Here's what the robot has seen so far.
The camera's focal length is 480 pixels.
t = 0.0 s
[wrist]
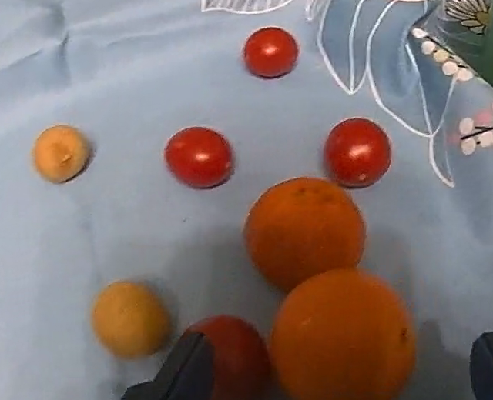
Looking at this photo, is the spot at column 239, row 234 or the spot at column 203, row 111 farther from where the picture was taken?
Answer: The spot at column 203, row 111
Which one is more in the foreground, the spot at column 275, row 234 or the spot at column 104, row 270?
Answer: The spot at column 275, row 234
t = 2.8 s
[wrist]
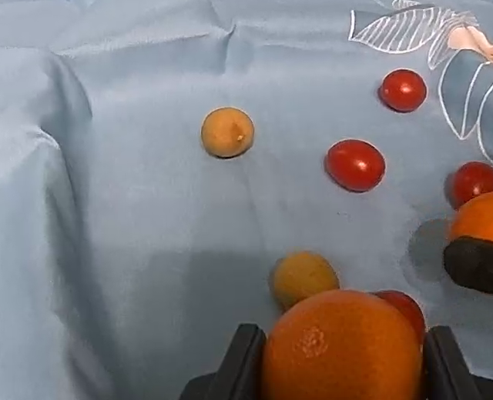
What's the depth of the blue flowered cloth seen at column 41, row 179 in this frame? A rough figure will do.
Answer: 19 centimeters
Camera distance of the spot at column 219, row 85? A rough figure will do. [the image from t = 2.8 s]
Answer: 28 centimeters
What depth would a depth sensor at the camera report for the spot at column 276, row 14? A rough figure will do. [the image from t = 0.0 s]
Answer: 27 centimeters
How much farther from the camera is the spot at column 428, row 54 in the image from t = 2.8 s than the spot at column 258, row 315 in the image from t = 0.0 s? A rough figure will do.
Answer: 14 centimeters
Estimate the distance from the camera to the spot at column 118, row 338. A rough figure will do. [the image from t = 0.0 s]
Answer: 15 centimeters
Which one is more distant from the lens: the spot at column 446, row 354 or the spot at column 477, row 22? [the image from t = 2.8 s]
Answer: The spot at column 477, row 22
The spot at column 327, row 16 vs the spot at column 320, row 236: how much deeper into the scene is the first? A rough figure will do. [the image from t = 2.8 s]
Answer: 8 centimeters
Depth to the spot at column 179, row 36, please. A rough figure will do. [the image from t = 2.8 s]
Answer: 27 centimeters
